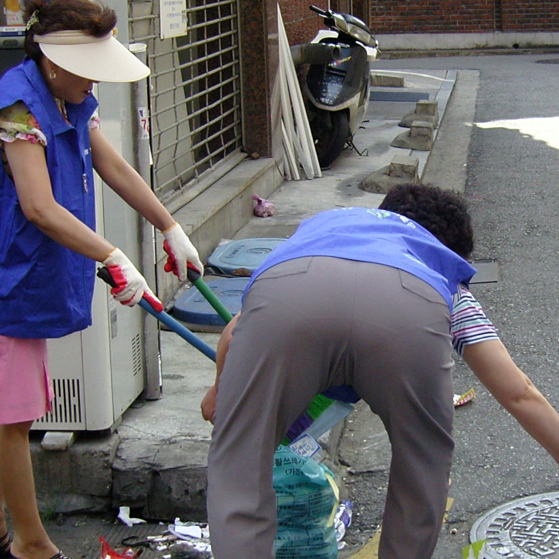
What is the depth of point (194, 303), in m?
6.44
